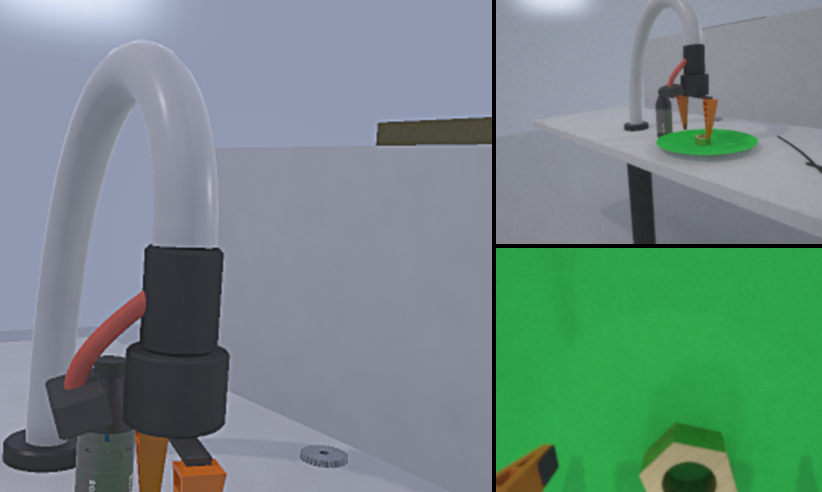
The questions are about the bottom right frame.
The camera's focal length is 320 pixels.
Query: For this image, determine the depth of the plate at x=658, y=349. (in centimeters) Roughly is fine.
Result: 14 cm.
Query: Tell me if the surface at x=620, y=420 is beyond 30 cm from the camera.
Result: No.
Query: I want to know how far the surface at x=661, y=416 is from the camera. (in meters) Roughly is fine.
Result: 0.15 m.
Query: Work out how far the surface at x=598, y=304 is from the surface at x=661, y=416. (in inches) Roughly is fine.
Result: 2 in.
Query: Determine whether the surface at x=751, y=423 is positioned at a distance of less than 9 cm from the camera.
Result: No.
